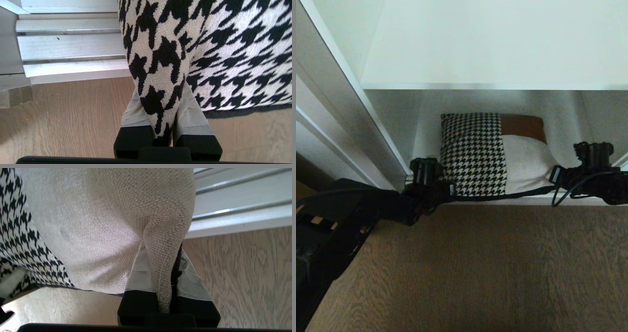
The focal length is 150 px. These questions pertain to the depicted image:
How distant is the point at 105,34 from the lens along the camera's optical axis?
23.1 cm

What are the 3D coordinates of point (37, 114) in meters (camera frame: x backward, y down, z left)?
(-0.295, 0.059, 0.218)

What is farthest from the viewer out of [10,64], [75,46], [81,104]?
[81,104]

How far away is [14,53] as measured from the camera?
0.164 metres

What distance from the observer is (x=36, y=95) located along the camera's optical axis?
0.258 m

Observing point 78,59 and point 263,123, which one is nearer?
point 78,59

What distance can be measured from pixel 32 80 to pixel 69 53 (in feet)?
0.204

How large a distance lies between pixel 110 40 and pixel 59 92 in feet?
0.523

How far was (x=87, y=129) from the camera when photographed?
31.3 centimetres

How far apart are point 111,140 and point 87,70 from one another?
0.168 m

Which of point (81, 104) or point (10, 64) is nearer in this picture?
point (10, 64)

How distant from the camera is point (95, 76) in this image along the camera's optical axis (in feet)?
0.853

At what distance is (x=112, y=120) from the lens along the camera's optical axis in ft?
1.047

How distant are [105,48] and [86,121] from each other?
0.552 feet

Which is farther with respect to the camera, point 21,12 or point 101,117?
point 101,117

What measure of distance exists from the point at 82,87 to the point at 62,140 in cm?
11.9

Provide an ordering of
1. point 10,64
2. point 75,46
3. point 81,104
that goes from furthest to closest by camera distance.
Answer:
point 81,104, point 75,46, point 10,64

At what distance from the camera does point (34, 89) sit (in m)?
0.251

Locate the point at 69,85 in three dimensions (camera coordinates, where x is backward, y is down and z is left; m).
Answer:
(-0.298, 0.002, 0.155)

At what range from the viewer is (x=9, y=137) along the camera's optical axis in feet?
0.956

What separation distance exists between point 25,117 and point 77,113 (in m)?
0.099

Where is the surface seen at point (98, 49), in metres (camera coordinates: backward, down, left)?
(-0.232, -0.055, 0.074)

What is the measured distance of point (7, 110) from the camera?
28.6 centimetres
